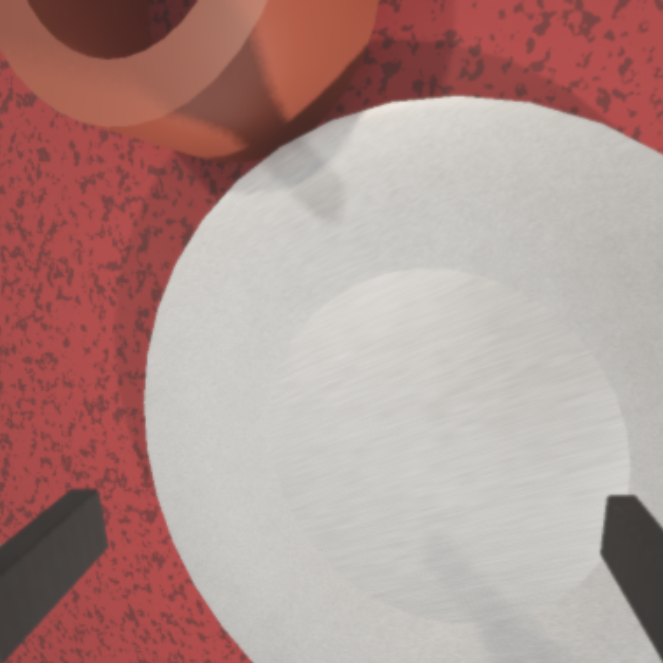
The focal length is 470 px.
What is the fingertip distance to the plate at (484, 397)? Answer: 74 millimeters.
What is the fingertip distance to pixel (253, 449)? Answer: 104 millimeters.
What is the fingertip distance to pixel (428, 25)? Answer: 142 millimeters.
